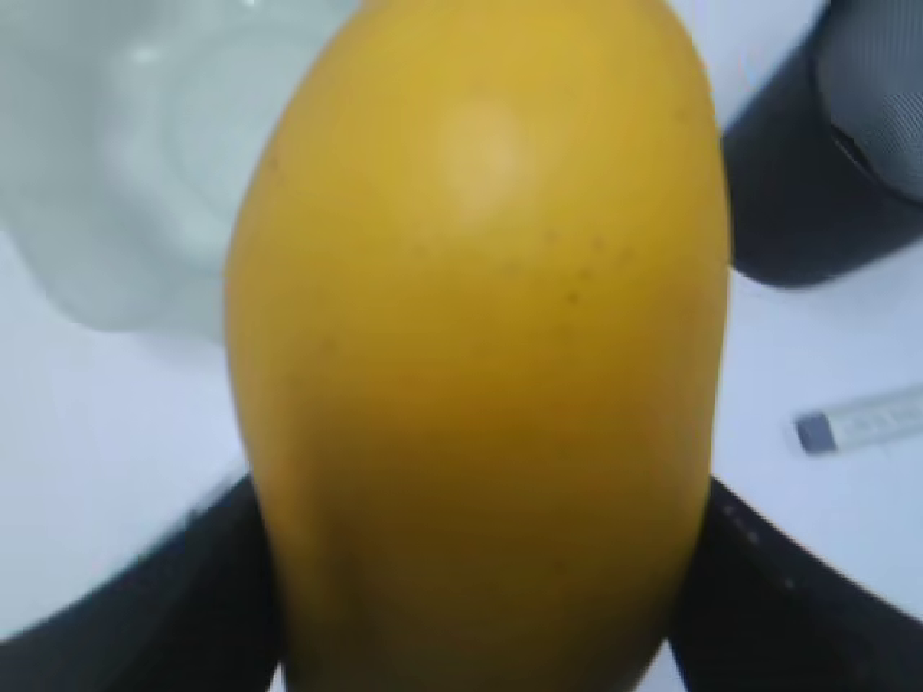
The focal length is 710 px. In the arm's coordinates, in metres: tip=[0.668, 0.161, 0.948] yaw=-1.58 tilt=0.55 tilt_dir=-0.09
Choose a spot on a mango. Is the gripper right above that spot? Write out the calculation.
Mango: pixel (485, 348)
Where the gripper would land: (475, 507)
Offset right in the picture ≈ -0.003 m
Offset up in the picture ≈ 0.019 m
Picture right, in the arm's axes = (cos(yaw), sin(yaw)) = (cos(-1.58), sin(-1.58)) = (-0.009, -1.000)
Picture up, in the arm's axes = (-sin(yaw), cos(yaw)) = (1.000, -0.009)
Move = offset right * picture right + offset up * picture up = -0.003 * (-0.009, -1.000) + 0.019 * (1.000, -0.009) = (0.019, 0.003) m
Goal = tip + move = (0.668, 0.161) + (0.019, 0.003) = (0.687, 0.164) m
Distance to move = sqrt(0.019^2 + 0.003^2) = 0.019 m
Lined up (within 0.02 m)? 0.019 < 0.02, so yes
